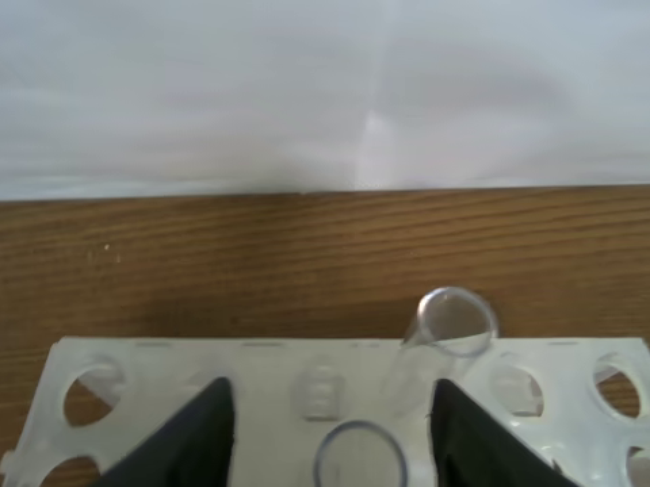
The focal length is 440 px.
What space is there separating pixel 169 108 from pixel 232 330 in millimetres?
120

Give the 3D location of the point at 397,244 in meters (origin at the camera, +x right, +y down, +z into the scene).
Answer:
(0.045, 0.000, 0.269)

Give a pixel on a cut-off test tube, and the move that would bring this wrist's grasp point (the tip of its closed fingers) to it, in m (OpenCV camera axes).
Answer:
(362,457), offset (0.009, 0.021, 0.019)

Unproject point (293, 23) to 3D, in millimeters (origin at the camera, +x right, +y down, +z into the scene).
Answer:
(-14, -99, 197)

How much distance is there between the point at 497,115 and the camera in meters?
0.250

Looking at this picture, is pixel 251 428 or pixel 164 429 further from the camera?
pixel 251 428

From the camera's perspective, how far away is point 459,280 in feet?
0.841

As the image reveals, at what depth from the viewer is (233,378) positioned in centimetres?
12.6

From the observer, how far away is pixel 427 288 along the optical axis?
0.252 meters

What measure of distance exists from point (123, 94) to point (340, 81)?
4.27 inches

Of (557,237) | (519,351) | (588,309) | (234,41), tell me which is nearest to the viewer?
(519,351)

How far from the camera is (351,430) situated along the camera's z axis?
119 millimetres

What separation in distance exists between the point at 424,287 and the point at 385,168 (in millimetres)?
79

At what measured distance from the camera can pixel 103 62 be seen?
0.205m

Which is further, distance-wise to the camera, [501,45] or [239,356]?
[501,45]

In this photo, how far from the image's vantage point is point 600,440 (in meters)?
0.122

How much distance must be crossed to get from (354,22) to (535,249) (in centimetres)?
17.4

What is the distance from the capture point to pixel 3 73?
0.204m
